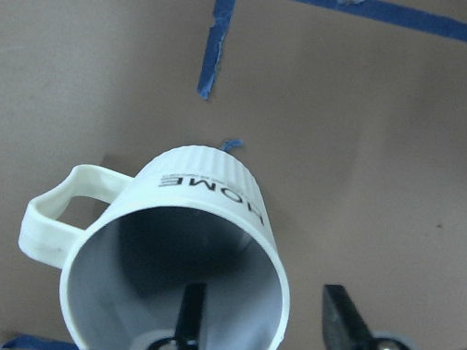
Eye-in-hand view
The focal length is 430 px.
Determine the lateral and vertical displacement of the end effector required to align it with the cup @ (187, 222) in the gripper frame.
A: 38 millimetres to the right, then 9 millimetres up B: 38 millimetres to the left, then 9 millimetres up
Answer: B
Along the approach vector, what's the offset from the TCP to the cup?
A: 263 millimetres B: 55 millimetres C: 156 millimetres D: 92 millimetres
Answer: D
